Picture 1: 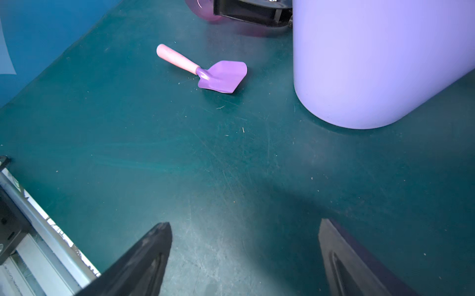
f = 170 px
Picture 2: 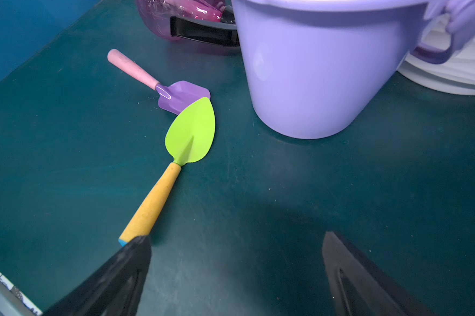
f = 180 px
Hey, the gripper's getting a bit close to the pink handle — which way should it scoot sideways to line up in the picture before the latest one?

left

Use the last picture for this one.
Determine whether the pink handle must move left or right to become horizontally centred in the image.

right

